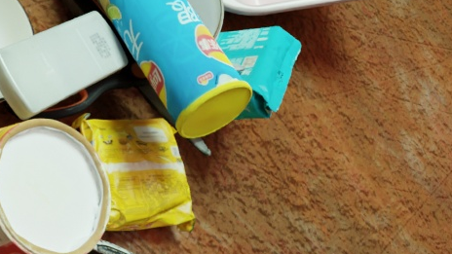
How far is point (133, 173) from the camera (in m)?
0.800
